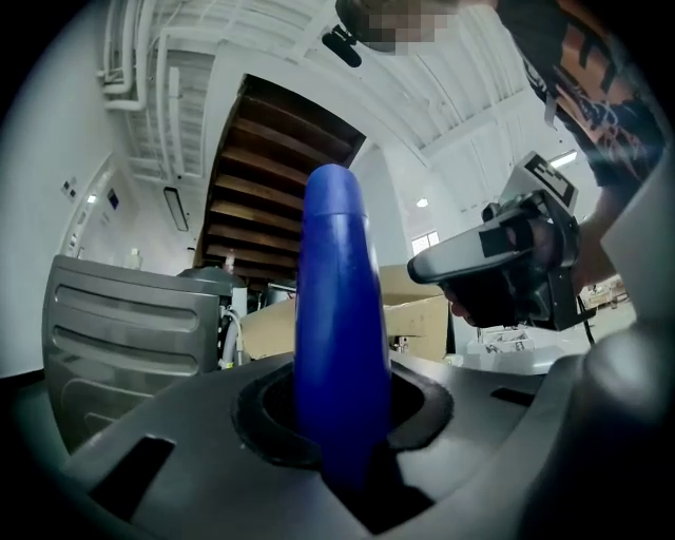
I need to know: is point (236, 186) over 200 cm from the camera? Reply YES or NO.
NO

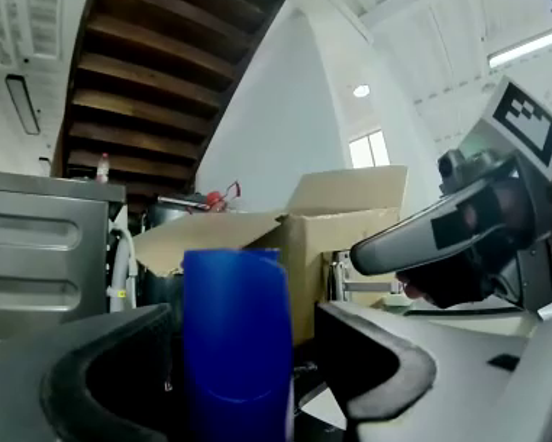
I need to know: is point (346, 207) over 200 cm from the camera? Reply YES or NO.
NO

